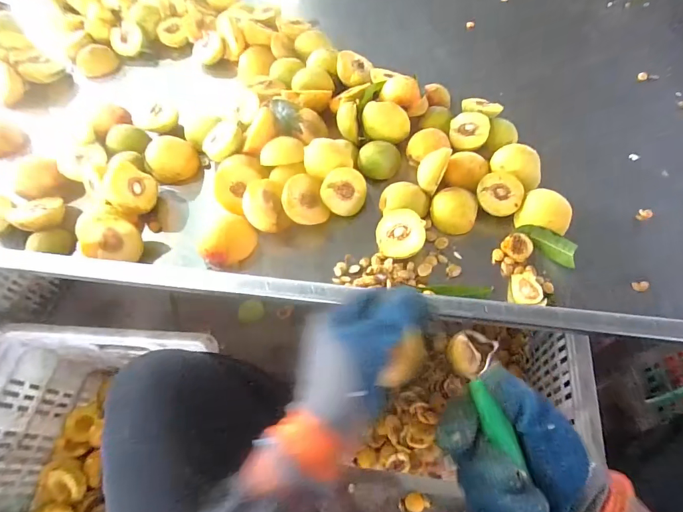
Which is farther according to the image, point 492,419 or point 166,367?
point 166,367

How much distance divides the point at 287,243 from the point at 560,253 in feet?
1.068

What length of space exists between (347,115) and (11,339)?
60.2 cm

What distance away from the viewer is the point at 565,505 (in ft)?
0.813

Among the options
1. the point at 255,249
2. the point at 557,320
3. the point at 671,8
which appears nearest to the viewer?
the point at 557,320

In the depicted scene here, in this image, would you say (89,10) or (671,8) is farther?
(89,10)

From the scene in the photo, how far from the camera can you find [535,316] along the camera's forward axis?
14.24 inches

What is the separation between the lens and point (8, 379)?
0.653m

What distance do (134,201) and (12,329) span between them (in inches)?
12.48

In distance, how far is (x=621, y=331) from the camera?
13.44 inches

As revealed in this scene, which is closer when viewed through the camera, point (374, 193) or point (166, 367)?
point (166, 367)

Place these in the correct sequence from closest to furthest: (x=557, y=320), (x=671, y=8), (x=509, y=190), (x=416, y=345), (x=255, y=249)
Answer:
(x=416, y=345) → (x=557, y=320) → (x=509, y=190) → (x=255, y=249) → (x=671, y=8)

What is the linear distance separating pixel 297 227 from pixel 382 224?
0.113 m

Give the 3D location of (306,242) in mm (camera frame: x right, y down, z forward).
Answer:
(-42, -17, 499)

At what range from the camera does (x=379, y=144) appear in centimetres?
51.2

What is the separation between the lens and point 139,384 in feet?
1.215

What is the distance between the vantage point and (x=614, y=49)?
593 mm

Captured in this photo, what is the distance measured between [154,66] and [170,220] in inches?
13.55

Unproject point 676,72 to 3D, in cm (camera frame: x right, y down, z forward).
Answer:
(50.9, -28.0, 53.6)

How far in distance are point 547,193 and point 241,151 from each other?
15.75 inches

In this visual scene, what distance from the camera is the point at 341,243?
1.620 feet

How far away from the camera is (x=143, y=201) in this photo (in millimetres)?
527

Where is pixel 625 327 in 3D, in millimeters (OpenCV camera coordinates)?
(270, 69, 340)
